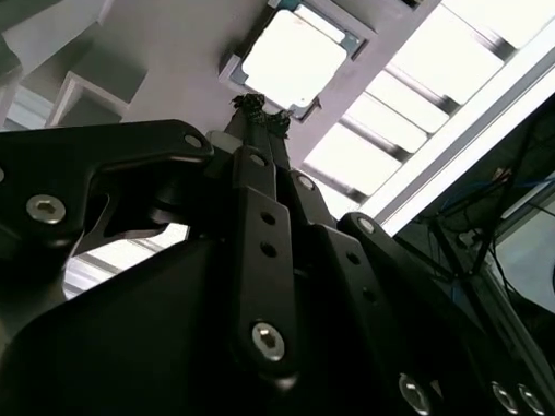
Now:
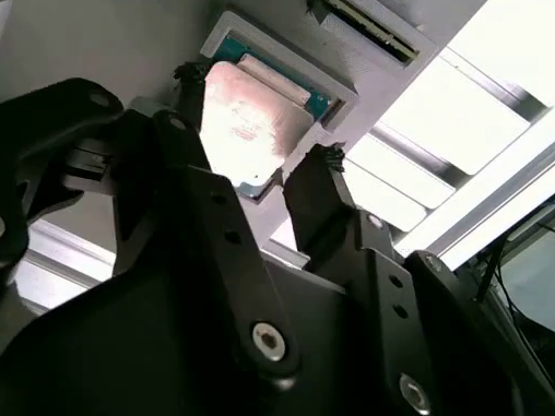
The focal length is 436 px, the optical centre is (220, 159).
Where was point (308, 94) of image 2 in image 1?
[343, 35]
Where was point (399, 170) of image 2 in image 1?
[407, 101]
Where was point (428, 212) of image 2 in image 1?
[429, 136]
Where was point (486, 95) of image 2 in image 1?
[473, 40]
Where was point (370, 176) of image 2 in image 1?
[385, 106]
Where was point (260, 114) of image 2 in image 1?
[308, 49]
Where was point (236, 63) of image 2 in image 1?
[293, 11]
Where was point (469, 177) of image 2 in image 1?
[460, 106]
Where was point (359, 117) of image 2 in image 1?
[379, 55]
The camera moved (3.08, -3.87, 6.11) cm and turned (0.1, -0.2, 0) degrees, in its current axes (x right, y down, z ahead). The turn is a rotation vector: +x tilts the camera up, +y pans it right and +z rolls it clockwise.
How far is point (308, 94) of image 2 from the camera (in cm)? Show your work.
Same point in image 1: (343, 35)
Lens distortion: small
Corrected for the turn = (343, 35) rotated by (-0.1, 0.2, 0) degrees = (345, 36)
Parallax in y = 36 - 94 = -58 px
Pixels from centre = 36 - 159 = -123 px
Depth = (focal length * move down - pixels from centre * move ahead) / parallax = (436 * (-3.87) - (-123) * 6.11) / (-58) = (-1687.32 - (-751.53)) / (-58) = -935.79 / (-58) = 16.1 cm
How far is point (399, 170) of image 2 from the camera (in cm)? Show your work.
Same point in image 1: (407, 101)
Lens distortion: small
Corrected for the turn = (407, 101) rotated by (-0.1, 0.2, 0) degrees = (409, 102)
Parallax in y = 102 - 170 = -68 px
Pixels from centre = 102 - 159 = -57 px
Depth = (focal length * move down - pixels from centre * move ahead) / parallax = (436 * (-3.87) - (-57) * 6.11) / (-68) = (-1687.32 - (-348.27)) / (-68) = -1339.05 / (-68) = 19.7 cm
